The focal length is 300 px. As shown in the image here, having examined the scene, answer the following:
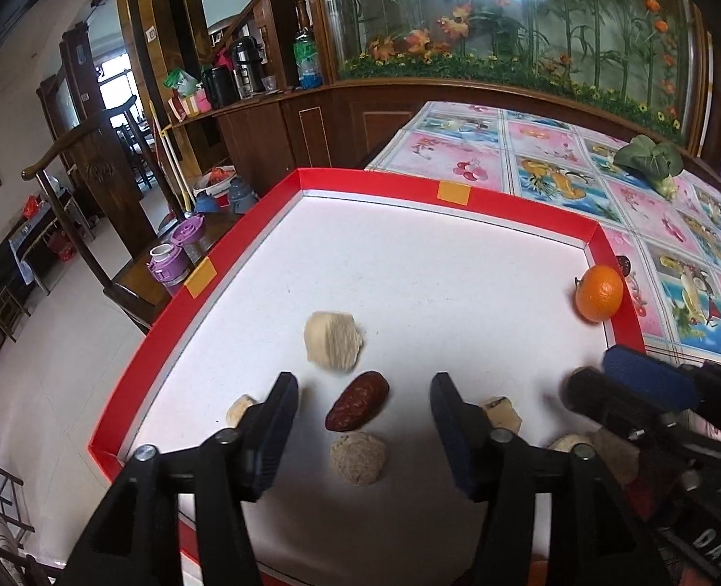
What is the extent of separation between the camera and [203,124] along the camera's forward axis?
4.912 ft

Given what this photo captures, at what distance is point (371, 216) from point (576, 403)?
0.615 feet

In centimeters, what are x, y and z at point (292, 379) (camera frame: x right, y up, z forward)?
(-2.7, -3.4, 11.2)

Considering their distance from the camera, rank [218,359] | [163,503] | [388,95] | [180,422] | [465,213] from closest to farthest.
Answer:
[163,503] < [180,422] < [218,359] < [465,213] < [388,95]

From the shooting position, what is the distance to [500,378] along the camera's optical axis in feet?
0.430

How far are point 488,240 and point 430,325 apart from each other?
0.090 meters

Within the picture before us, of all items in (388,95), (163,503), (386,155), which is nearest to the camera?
(163,503)

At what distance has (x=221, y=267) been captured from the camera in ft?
0.591

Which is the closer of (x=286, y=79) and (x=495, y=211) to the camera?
(x=495, y=211)

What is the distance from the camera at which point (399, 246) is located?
201 millimetres

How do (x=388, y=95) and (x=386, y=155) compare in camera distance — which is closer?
(x=386, y=155)

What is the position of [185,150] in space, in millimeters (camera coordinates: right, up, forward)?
(-1127, 926, 1514)

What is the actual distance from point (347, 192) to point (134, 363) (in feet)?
0.672

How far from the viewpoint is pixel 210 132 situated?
1572 mm

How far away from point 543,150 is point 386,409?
43.4 centimetres

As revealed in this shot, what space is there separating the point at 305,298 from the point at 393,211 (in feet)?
0.345

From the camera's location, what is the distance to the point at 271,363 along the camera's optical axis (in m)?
0.147

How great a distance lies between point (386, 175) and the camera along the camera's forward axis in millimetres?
223

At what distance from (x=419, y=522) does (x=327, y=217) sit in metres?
0.212

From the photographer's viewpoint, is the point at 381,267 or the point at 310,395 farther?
the point at 381,267

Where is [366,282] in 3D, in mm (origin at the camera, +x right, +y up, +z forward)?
(4, 6, 180)

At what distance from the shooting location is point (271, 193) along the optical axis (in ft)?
0.711

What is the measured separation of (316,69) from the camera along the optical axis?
3.453 ft
